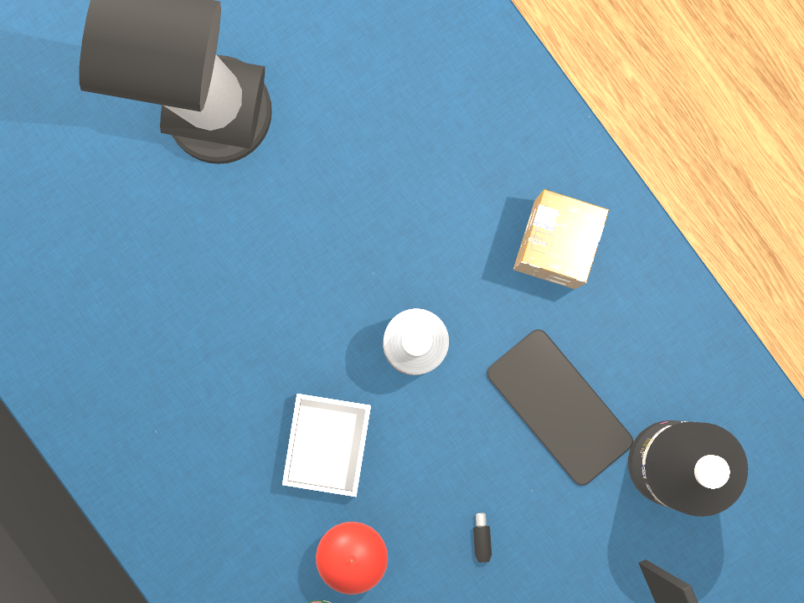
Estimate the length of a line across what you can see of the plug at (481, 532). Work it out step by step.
True size: about 4.9 cm
Edge pixels: (480, 513), (483, 562)
Size in the image = sqrt((483 - 480)^2 + (562 - 513)^2) = 49 px
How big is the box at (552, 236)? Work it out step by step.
True size: about 7.1 cm
Edge pixels: (526, 228), (596, 250)
Size in the image = sqrt((596 - 526)^2 + (250 - 228)^2) = 73 px
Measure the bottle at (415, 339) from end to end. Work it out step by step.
True size: about 6.5 cm
Edge pixels: (415, 309), (415, 374)
Size in the image = 374 - 309 = 65 px
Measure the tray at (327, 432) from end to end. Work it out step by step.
True size: about 9.4 cm
Edge pixels: (319, 490), (333, 400)
Size in the image = sqrt((333 - 319)^2 + (490 - 400)^2) = 91 px
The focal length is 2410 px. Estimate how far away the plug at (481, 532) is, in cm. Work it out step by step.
Depth = focal length * true size / size in the image = 2410 * 4.9 / 49 = 241.0 cm
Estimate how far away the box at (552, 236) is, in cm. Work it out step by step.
Depth = focal length * true size / size in the image = 2410 * 7.1 / 73 = 234.4 cm
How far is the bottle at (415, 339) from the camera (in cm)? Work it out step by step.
Depth = focal length * true size / size in the image = 2410 * 6.5 / 65 = 241.0 cm
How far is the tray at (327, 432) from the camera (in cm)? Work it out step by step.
Depth = focal length * true size / size in the image = 2410 * 9.4 / 91 = 248.9 cm
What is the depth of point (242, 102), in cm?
235.3
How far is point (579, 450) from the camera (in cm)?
247.8
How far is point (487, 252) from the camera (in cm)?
249.3
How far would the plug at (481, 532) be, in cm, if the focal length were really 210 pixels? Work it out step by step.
Depth = focal length * true size / size in the image = 210 * 4.9 / 49 = 21.0 cm
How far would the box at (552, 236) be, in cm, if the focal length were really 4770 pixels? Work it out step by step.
Depth = focal length * true size / size in the image = 4770 * 7.1 / 73 = 463.9 cm
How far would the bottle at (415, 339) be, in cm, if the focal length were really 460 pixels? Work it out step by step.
Depth = focal length * true size / size in the image = 460 * 6.5 / 65 = 46.0 cm
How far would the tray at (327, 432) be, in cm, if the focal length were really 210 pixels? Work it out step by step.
Depth = focal length * true size / size in the image = 210 * 9.4 / 91 = 21.7 cm
